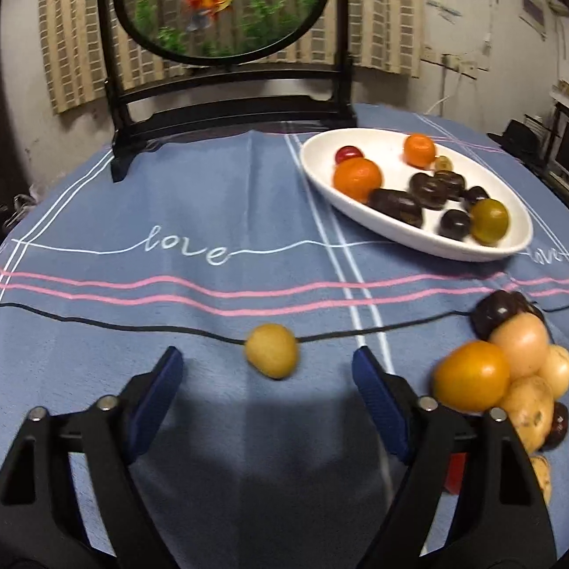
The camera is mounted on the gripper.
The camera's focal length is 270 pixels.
Width across the small yellow fruit, please. Measure in meters. No need to be exact. -> 0.03
Between the small yellow fruit and the blue-clothed bench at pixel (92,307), which is further from where the shot was taken? -> blue-clothed bench
